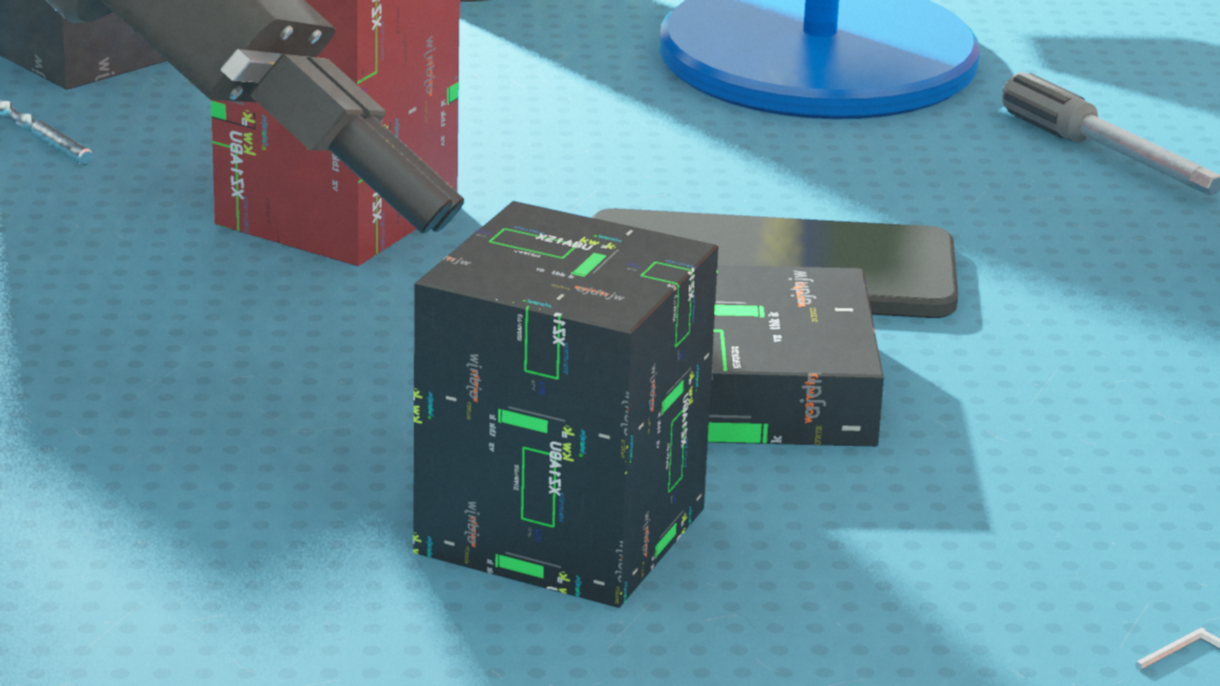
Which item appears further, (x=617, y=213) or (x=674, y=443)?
(x=617, y=213)

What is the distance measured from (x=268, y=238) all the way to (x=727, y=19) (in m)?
0.29

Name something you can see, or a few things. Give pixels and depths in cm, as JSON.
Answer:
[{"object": "screwdriver", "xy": [1086, 124], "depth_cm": 128.8}]

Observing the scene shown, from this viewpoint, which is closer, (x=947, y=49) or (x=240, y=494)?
(x=240, y=494)

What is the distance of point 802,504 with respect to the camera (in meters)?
1.02

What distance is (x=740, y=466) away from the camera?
1.04 metres

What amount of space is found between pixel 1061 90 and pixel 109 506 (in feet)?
1.63

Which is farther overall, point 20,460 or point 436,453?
point 20,460

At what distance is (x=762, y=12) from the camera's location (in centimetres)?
138.8

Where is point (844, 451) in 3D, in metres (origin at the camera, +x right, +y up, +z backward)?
(0.082, -0.038, -1.052)

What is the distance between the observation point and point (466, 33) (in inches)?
54.75

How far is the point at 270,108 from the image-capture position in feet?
3.17

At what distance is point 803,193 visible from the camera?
1.24 meters

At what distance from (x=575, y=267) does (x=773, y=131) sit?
0.37 meters

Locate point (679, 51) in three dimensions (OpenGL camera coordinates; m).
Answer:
(0.031, 0.129, -1.345)

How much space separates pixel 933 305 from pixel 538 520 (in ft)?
0.81

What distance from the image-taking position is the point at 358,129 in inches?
38.37

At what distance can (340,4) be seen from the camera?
1.12m
